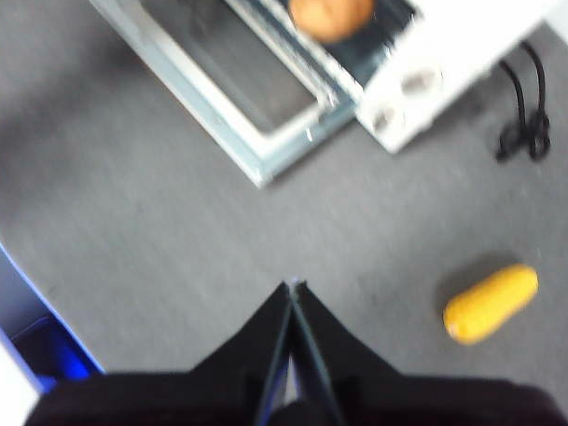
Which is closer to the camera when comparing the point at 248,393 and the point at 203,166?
the point at 248,393

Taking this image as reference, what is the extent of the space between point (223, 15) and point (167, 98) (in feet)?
0.463

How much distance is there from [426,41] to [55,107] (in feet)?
1.262

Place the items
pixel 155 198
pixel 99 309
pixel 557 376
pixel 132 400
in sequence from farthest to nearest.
pixel 557 376, pixel 155 198, pixel 99 309, pixel 132 400

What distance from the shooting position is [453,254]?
1.661ft

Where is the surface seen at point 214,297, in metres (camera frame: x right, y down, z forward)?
(-0.073, 0.089, 0.441)

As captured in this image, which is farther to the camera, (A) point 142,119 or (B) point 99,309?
(A) point 142,119

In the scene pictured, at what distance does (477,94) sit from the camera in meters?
0.579

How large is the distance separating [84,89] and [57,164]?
0.092 m

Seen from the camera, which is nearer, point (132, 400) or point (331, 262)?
point (132, 400)

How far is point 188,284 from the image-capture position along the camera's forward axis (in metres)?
0.440

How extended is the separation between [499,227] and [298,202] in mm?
261

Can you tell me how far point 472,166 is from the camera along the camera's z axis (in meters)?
0.546

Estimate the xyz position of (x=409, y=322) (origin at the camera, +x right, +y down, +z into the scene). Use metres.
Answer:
(0.142, 0.124, 0.473)

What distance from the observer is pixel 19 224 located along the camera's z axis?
0.424 m

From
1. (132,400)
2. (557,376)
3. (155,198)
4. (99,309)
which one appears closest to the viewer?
(132,400)

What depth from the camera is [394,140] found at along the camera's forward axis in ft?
1.577

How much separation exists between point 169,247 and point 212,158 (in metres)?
0.112

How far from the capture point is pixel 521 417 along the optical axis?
52 millimetres

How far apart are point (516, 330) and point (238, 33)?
1.641 ft

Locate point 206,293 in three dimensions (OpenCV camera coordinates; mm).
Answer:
(-81, 84, 441)

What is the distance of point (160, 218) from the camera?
0.453 meters

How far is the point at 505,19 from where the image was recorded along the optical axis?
34.3 centimetres
